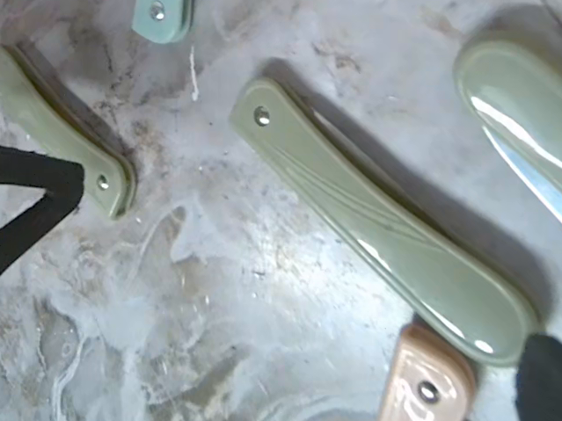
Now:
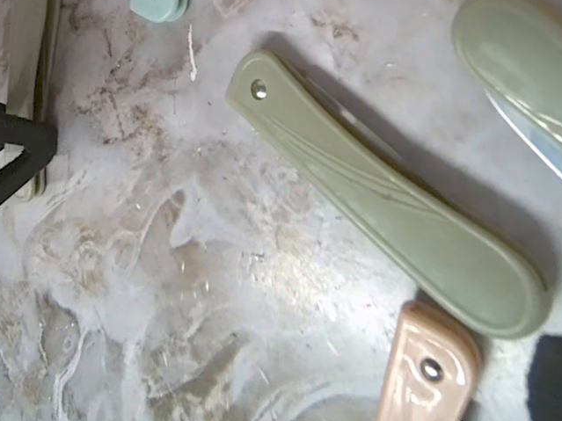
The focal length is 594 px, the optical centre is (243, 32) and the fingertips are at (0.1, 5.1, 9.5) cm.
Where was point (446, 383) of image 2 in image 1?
[441, 405]
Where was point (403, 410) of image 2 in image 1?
out of view
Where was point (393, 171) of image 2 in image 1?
[393, 202]
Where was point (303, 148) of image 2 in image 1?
[305, 175]
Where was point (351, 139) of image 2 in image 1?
[352, 169]
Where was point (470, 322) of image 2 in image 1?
[466, 349]
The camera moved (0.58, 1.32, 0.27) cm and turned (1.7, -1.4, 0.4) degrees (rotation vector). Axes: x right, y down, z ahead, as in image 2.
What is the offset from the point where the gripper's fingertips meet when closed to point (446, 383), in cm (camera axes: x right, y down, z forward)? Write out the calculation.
In image 1: (441, 405)
Lens distortion: small
With the camera's turn undone = (441, 405) rotated by (-1.7, 1.4, -0.4) degrees = (464, 432)
Disparity in y = 432 − 383 = 49 px
Pixels from centre = 432 − 32 = 400 px
Depth = (focal length × move down − pixels from centre × move ahead) / disparity = (594 × 1.32 − 400 × 0.27) / 49 = (784.08 − 108) / 49 = 676.08 / 49 = 13.8 cm
Right of the camera ≈ 4.7 cm
Down from the camera ≈ 7.6 cm
Offset = (right, down, depth) − fingertips = (4.7, 7.6, 13.8) − (0.1, 5.1, 9.5) = (4.6, 2.5, 4.3) cm
Would the fingertips close on that exact spot? no
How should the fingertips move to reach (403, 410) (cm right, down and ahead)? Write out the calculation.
In image 1: out of view, so can't triangulate
Depth by eye ≈ 15.4 cm
Right of the camera ≈ 4.1 cm
Down from the camera ≈ 9.1 cm
Offset = (right, down, depth) − fingertips = (4.1, 9.1, 15.4) − (0.1, 5.1, 9.5) = (4.0, 4.0, 5.9) cm
Would the fingertips close on that exact spot? no
